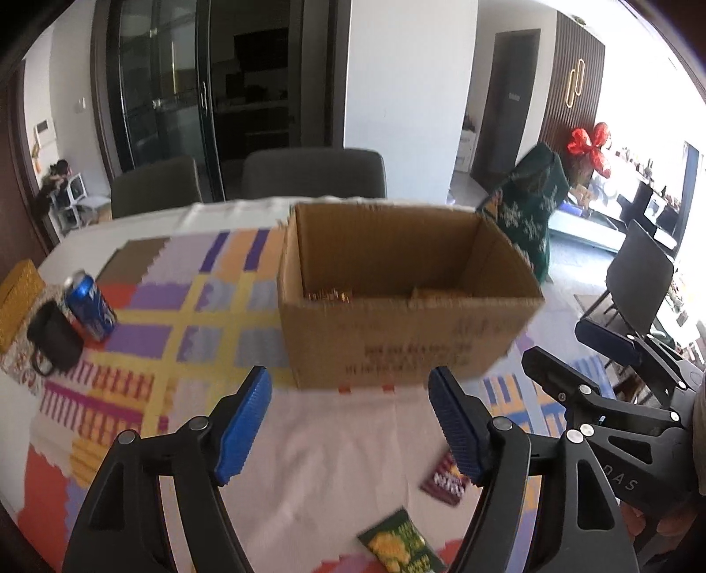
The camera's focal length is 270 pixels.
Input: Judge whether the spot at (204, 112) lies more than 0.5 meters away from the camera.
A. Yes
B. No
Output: A. Yes
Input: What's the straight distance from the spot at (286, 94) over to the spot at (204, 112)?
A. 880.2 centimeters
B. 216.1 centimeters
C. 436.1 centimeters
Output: B. 216.1 centimeters
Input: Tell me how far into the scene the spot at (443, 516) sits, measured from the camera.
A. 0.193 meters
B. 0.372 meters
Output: A. 0.193 meters
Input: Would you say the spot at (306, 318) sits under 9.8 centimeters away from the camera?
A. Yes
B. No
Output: B. No
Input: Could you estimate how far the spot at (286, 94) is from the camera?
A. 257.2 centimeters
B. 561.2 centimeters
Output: A. 257.2 centimeters
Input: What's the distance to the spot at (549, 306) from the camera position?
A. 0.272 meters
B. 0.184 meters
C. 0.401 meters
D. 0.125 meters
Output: C. 0.401 meters
